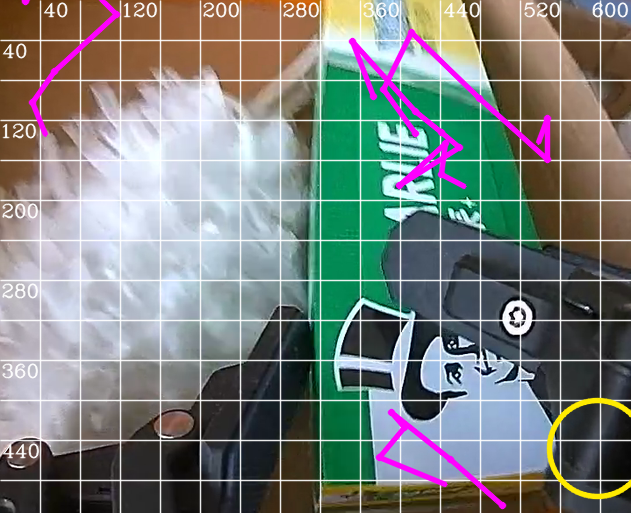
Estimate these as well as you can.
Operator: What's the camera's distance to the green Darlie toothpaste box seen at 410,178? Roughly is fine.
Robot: 128 mm
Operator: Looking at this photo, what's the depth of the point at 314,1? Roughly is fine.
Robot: 282 mm
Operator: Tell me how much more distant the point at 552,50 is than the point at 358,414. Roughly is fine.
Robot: 94 mm
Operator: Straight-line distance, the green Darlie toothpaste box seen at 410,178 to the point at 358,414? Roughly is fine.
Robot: 60 mm
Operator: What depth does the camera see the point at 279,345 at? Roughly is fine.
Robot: 101 mm
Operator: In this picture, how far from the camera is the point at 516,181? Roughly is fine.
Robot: 132 mm
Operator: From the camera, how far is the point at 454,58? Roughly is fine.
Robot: 163 mm
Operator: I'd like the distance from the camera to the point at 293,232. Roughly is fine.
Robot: 151 mm
